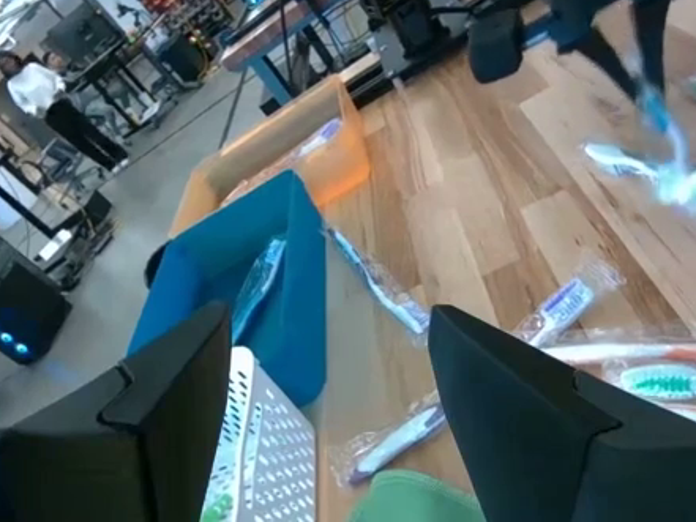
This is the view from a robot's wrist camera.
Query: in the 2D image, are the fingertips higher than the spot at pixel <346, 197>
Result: No.
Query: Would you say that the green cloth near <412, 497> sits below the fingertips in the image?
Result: Yes.
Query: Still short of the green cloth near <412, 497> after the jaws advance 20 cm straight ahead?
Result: No.
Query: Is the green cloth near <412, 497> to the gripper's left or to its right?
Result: Right.
